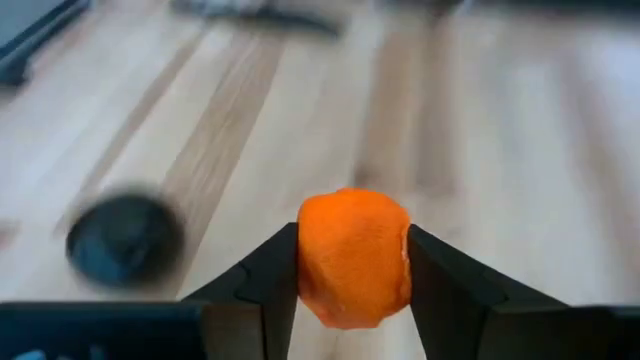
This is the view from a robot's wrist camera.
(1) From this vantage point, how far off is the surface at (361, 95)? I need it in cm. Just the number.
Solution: 29.2
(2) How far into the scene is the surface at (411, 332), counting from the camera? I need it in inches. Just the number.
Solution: 7.1
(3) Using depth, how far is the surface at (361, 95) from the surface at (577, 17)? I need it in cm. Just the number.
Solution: 29.4
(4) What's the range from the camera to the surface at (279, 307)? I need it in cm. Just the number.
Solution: 7.3
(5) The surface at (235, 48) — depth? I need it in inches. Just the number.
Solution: 12.9
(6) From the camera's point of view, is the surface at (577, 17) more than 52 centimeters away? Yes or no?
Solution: no
